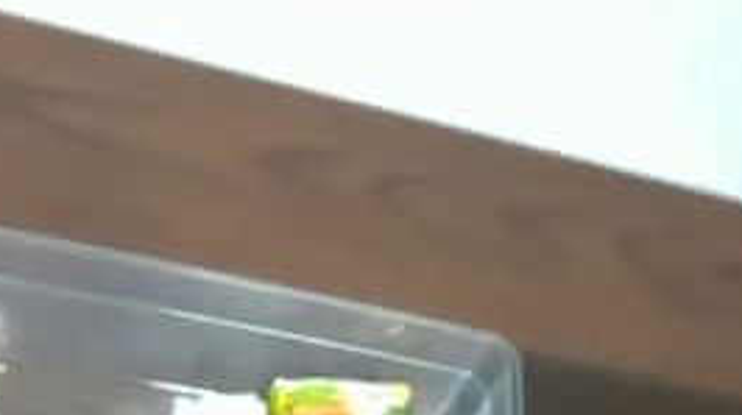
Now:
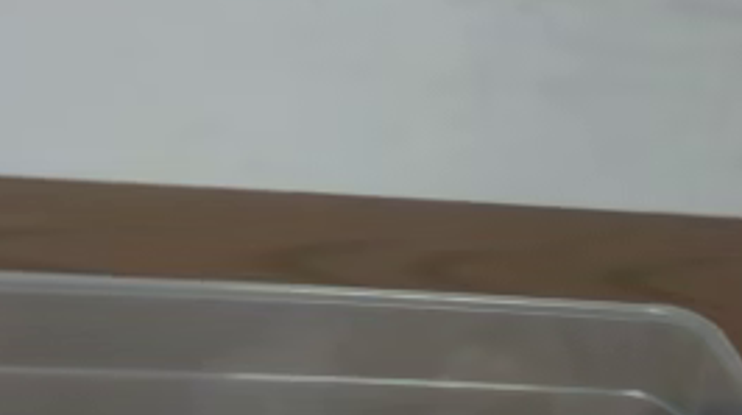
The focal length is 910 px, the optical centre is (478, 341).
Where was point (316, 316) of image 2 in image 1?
[281, 301]
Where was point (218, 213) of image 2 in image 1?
[225, 98]
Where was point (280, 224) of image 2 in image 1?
[271, 119]
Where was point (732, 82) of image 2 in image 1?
[648, 78]
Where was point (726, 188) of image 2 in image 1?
[627, 151]
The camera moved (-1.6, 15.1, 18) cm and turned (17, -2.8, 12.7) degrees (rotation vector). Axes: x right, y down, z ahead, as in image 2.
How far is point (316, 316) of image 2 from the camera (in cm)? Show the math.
Same point in image 1: (281, 301)
Lens distortion: small
Corrected for the turn = (281, 301) rotated by (-17, 2.8, -12.7) degrees = (347, 614)
Disparity in y = 614 − 316 = 298 px
Pixels from centre = 614 − 341 = 273 px
Depth = (focal length × move down − pixels from centre × move ahead) / disparity = (910 × 15.1 − 273 × 18) / 298 = (13741 − 4914) / 298 = 8827 / 298 = 29.6 cm
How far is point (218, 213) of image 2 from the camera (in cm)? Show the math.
Same point in image 1: (225, 98)
Lens distortion: small
Corrected for the turn = (225, 98) rotated by (-17, 2.8, -12.7) degrees = (262, 427)
Disparity in y = 427 − 213 = 214 px
Pixels from centre = 427 − 341 = 86 px
Depth = (focal length × move down − pixels from centre × move ahead) / disparity = (910 × 15.1 − 86 × 18) / 214 = (13741 − 1548) / 214 = 12193 / 214 = 57.0 cm
